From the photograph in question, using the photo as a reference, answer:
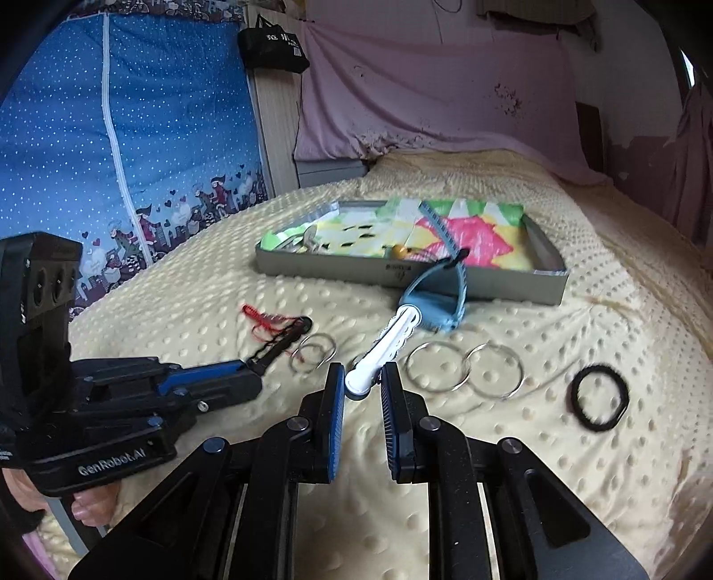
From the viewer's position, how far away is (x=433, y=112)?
1246 millimetres

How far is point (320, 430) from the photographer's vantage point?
75 millimetres

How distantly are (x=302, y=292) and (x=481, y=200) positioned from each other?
1.650 feet

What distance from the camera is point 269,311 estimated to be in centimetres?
25.0

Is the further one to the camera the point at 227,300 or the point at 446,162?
the point at 446,162

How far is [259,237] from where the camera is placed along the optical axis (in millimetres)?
444

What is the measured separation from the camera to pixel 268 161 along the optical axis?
4.261 feet

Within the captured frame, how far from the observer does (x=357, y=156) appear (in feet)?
4.28

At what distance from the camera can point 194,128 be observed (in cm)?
77.9

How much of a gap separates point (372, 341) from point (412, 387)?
5.5 cm

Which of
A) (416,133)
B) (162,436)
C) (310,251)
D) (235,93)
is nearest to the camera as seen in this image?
(162,436)

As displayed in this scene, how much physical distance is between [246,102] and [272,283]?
124.5cm

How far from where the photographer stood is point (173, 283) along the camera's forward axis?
0.33 metres

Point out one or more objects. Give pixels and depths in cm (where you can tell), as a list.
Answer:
- small orange bead (398, 252)
- blue watch (439, 308): 23.0 cm
- black hair tie (600, 397)
- white hair clip (388, 344): 13.3 cm

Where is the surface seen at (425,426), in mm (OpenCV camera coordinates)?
(21, 38, 76)

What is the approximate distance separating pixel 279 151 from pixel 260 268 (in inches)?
52.51

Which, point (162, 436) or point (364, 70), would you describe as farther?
point (364, 70)

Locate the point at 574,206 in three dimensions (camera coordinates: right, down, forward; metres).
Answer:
(0.578, -0.252, 0.532)
